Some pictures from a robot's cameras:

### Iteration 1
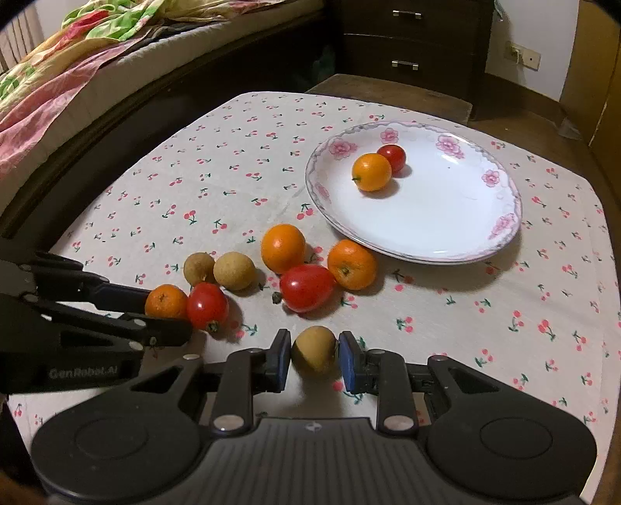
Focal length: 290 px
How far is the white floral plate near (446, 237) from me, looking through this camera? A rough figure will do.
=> The white floral plate near (446, 237) sits about 0.21 m away.
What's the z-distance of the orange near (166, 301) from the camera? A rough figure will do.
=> Looks like 0.18 m.
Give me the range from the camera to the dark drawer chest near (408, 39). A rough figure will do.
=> 0.69 m from the camera.

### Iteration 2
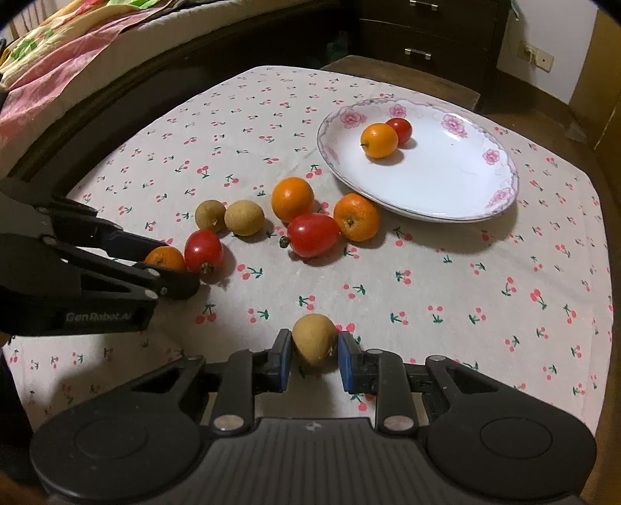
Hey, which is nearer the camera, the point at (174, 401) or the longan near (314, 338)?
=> It looks like the point at (174, 401) is nearer.
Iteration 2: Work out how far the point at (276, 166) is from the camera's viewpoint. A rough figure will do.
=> 0.26 m, roughly.
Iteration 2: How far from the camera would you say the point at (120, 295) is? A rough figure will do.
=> It's roughly 0.10 m from the lens.

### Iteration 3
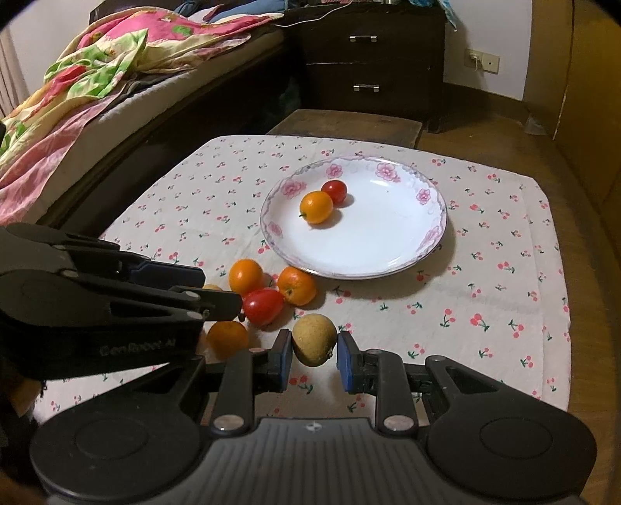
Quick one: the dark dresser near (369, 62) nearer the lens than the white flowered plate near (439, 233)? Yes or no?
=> no

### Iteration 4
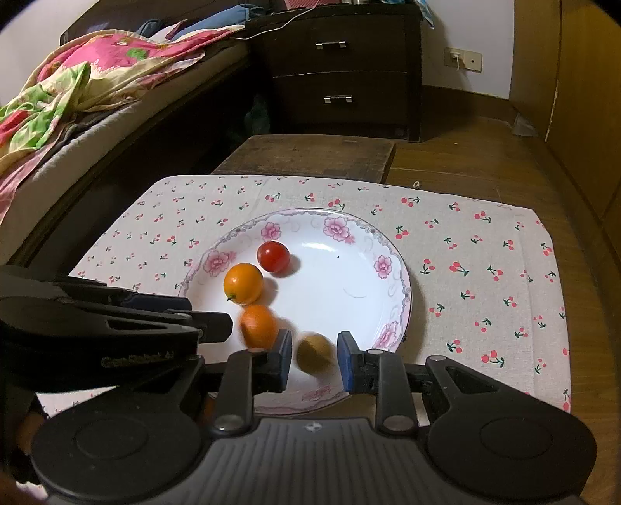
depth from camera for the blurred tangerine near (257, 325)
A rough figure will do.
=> Roughly 0.19 m.
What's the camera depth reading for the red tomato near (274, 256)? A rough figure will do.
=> Estimated at 0.24 m.
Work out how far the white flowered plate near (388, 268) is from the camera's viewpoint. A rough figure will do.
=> Around 0.22 m.
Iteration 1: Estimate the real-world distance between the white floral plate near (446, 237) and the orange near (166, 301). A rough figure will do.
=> About 0.21 m, straight-line.
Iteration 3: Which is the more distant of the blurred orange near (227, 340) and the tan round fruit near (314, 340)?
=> Farther: the blurred orange
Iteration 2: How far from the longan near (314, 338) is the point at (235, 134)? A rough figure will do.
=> It comes to 0.26 m.
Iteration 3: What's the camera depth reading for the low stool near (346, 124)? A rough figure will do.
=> 0.49 m from the camera.
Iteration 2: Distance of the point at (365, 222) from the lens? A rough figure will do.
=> 0.19 m, roughly.
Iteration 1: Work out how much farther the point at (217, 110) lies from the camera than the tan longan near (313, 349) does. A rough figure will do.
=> It's 0.26 m farther away.
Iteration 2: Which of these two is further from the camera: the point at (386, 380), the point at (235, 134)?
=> The point at (235, 134) sits farther back.
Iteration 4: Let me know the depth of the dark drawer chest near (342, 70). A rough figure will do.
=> I'd say 0.76 m.
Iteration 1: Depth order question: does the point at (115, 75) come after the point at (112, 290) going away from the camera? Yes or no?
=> yes
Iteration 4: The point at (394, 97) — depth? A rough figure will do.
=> Somewhere near 0.80 m.
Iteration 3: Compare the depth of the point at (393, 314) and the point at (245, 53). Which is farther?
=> It's the point at (245, 53).
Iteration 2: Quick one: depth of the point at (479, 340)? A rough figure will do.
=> About 0.17 m from the camera.
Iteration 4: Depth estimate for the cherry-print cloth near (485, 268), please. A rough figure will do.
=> It's roughly 0.23 m from the lens.
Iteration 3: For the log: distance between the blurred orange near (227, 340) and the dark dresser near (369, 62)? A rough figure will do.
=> 1.02 m
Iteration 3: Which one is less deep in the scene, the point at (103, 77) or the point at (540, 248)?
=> It's the point at (540, 248).
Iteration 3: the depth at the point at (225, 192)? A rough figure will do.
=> Around 0.38 m.
